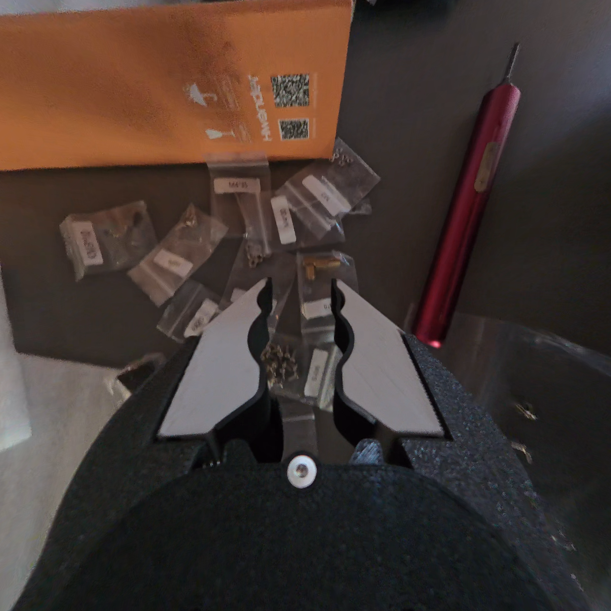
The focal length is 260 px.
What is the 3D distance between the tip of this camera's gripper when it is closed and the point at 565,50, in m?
0.24

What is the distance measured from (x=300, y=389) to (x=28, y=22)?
0.19 meters

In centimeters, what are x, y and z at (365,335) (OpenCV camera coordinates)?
(2.2, 1.1, 9.3)

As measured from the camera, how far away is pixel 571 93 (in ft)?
0.56

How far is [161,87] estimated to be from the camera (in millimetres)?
112

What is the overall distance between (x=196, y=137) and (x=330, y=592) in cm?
18.5

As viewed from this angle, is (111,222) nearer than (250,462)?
No

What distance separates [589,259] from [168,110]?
0.876ft

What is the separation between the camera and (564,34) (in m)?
0.17

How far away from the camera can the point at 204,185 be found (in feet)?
0.57

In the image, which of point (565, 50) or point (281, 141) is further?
point (565, 50)

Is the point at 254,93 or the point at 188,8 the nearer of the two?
the point at 188,8

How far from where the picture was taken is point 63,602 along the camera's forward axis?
37mm

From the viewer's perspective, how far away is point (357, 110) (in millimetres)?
173

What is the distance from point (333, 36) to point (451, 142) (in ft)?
0.39

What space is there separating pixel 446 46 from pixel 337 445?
0.909 ft

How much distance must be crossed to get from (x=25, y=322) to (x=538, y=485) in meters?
0.35

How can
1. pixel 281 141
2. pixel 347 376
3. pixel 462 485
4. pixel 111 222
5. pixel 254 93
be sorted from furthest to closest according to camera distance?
pixel 111 222, pixel 281 141, pixel 254 93, pixel 347 376, pixel 462 485

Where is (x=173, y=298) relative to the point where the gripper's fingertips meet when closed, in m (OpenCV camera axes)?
(-0.088, 0.010, 0.019)

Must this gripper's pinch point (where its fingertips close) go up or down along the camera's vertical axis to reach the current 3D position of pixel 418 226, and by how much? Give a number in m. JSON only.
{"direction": "up", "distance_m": 0.038}

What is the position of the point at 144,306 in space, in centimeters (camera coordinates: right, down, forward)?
(-10.7, 0.1, 17.2)

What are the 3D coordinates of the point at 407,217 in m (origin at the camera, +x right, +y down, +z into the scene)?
(0.068, -0.059, 0.172)

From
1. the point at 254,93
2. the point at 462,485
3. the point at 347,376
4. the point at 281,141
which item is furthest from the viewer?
the point at 281,141

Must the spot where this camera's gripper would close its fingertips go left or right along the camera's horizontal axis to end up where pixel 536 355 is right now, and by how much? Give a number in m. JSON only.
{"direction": "right", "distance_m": 0.152}

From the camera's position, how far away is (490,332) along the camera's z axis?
6.67 inches

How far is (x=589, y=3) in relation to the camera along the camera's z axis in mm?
173

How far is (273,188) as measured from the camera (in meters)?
0.17
